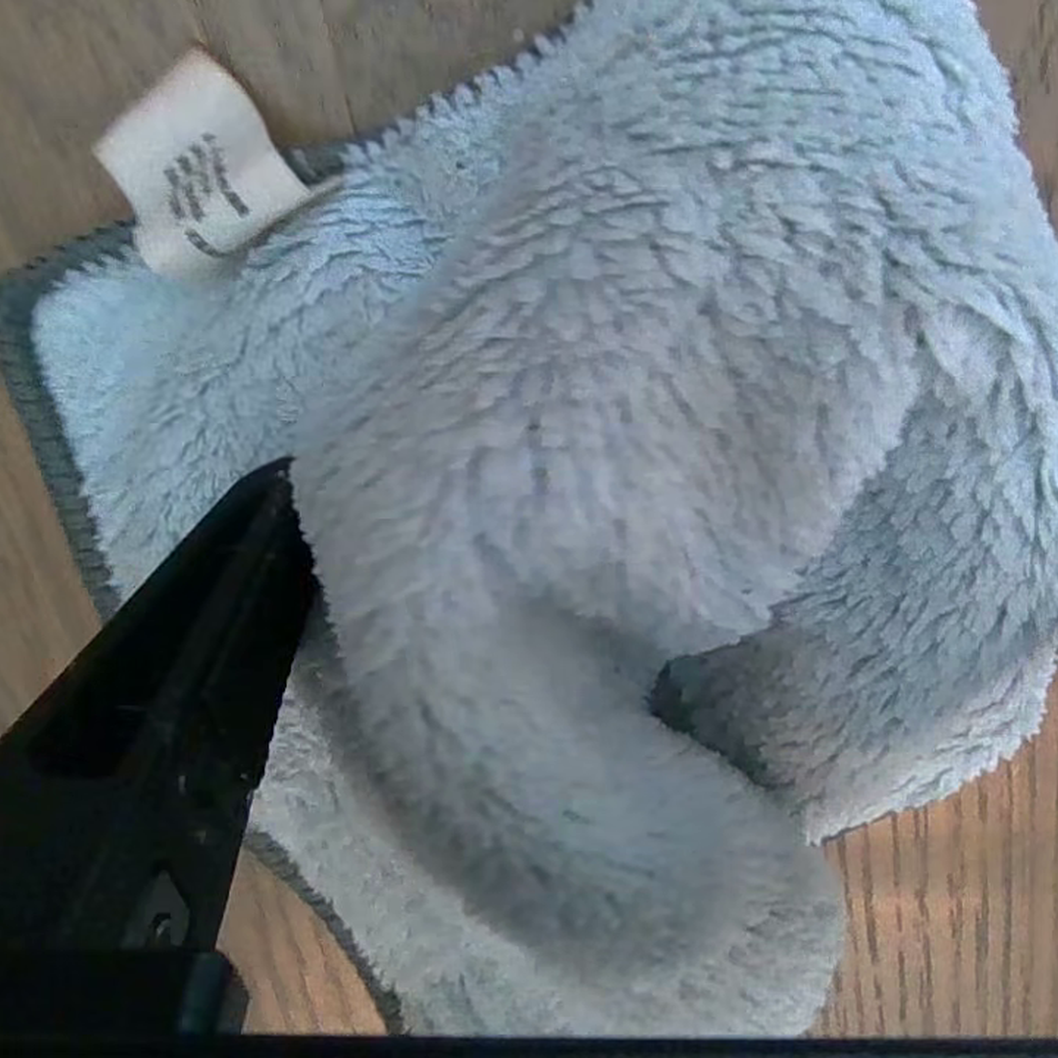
(1) To pick up the white label at (199, 163), how wide is it across in centimetres? Round it.
Solution: 2 cm
(2) What is the depth value of the white label at (199, 163)?
A. 11 cm
B. 7 cm
C. 4 cm
Solution: A. 11 cm
